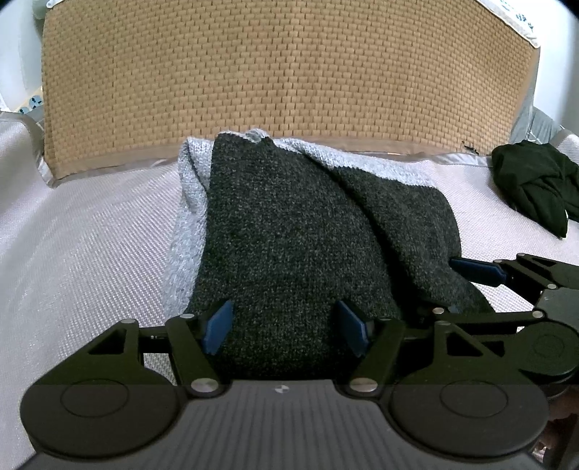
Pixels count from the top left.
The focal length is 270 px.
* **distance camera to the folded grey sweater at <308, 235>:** 14.7 centimetres
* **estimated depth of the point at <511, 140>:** 35.2 centimetres
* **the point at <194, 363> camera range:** 6.9 centimetres
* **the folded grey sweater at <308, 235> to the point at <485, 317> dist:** 10.0 centimetres
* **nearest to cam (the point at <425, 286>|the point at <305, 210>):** The point at <425, 286>
